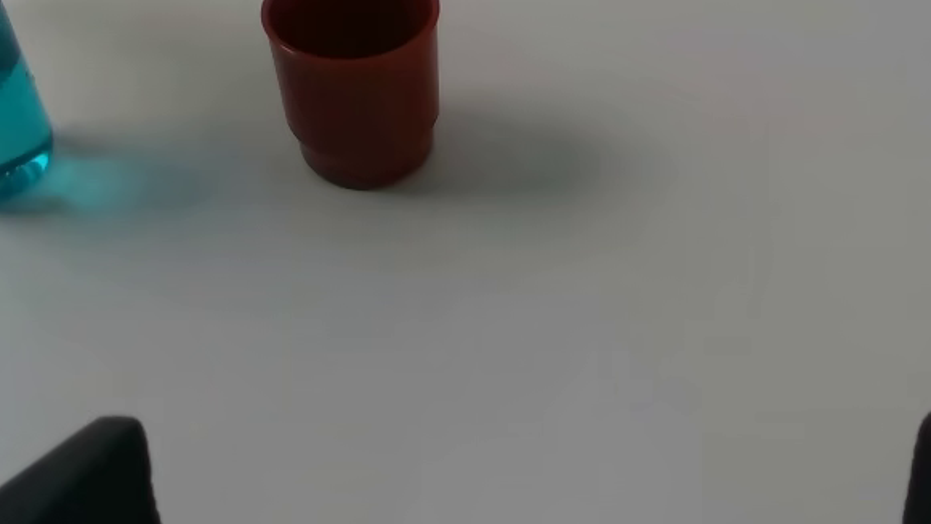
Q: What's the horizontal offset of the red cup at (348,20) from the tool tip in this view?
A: 0.062 meters left
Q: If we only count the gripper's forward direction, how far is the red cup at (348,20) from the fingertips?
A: Approx. 0.352 meters
